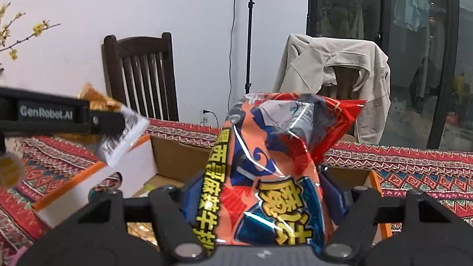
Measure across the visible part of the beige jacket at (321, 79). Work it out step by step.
Real size ≈ 53.9 cm
Edge pixels: (279, 67), (389, 98)
Size in pixels = √((389 − 279)² + (98 − 67)²) = 114 px
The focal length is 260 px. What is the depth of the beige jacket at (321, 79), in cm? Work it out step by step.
Distance from the camera = focal length × real size ÷ size in pixels = 260 × 53.9 ÷ 114 = 122.9 cm
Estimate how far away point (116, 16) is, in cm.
74.9
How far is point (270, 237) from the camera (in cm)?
10.0
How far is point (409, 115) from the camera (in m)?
2.011
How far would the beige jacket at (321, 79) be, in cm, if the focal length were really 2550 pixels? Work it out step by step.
Distance from the camera = focal length × real size ÷ size in pixels = 2550 × 53.9 ÷ 114 = 1205.7 cm
